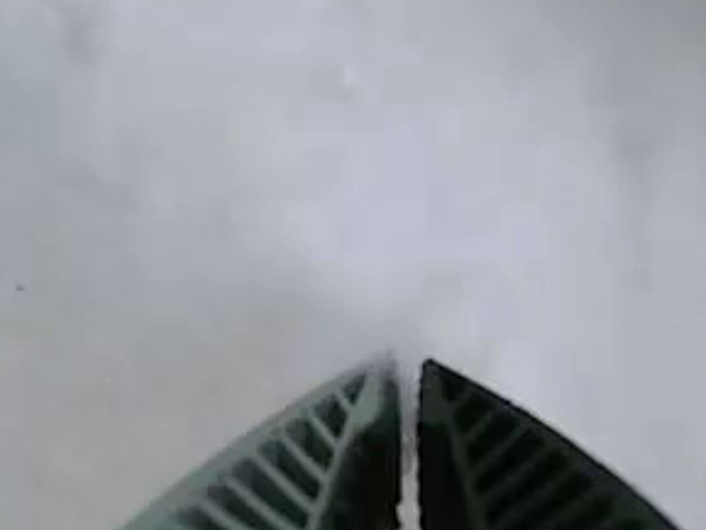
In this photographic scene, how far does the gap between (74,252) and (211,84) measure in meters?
0.032

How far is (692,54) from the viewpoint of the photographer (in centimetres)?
14.0

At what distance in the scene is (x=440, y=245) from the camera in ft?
0.491

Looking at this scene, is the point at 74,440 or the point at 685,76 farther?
the point at 74,440

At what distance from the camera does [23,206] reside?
0.562 ft

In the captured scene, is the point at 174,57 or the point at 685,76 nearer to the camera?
the point at 685,76

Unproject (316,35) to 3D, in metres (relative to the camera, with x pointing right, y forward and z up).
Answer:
(-0.005, 0.158, 0.033)

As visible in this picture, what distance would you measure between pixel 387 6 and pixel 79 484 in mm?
81

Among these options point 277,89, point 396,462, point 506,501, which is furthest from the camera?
point 277,89

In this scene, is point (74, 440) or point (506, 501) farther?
point (74, 440)

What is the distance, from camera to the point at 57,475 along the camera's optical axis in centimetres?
16.6

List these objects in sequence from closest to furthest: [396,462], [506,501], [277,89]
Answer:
[506,501], [396,462], [277,89]

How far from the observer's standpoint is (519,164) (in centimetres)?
14.7

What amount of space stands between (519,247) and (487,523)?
50mm

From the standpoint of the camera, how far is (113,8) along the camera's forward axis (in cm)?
16.9

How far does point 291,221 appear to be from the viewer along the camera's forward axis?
157 mm

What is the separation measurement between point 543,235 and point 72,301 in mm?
70

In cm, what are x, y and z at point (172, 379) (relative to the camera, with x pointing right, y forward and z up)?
(-2.5, 16.1, -1.6)

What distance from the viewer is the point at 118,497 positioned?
6.40 inches

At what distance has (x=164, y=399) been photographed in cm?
16.1

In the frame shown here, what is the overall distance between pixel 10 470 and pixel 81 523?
0.54 inches

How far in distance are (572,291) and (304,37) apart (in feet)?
0.175

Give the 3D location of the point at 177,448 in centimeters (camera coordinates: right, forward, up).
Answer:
(-2.4, 16.0, -2.5)
